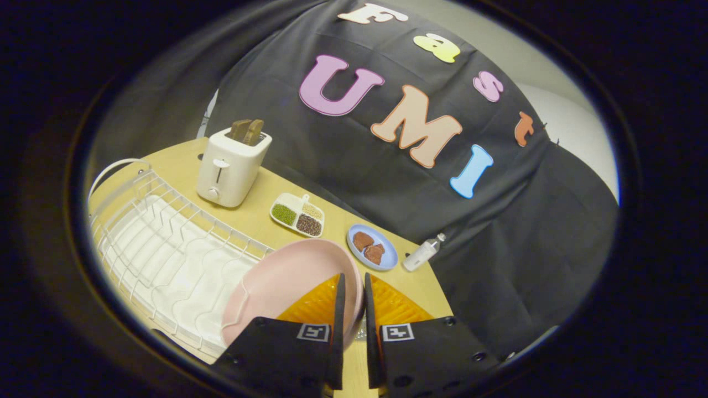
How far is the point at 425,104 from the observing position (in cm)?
61.5

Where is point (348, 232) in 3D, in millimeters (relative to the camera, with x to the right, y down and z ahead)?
(-27, 96, 556)

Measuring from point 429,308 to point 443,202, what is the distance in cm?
58.5

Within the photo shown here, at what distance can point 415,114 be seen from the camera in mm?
637

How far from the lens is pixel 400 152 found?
719 mm

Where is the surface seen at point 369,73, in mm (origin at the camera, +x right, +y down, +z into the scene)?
(51, -619, 540)

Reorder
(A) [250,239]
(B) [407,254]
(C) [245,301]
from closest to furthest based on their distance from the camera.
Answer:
(C) [245,301], (A) [250,239], (B) [407,254]

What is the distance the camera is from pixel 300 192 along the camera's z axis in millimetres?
621

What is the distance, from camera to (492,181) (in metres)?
0.789

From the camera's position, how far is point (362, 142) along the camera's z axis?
693mm

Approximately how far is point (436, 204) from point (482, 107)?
64.6 centimetres

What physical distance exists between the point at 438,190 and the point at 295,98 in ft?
2.612

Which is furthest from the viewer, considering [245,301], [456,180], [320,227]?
[456,180]

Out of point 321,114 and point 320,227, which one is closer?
point 320,227

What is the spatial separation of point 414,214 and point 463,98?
717 mm

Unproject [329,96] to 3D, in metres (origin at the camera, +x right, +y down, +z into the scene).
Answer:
(-0.109, -0.500, 0.590)

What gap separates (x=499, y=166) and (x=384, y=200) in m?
0.707

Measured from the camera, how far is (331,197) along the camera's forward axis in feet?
2.643

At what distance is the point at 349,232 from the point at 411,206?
0.414 m

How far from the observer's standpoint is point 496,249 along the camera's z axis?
31.27 inches

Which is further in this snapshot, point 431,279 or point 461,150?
point 461,150

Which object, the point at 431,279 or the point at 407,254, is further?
the point at 407,254

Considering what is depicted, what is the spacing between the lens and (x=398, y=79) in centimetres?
55.8
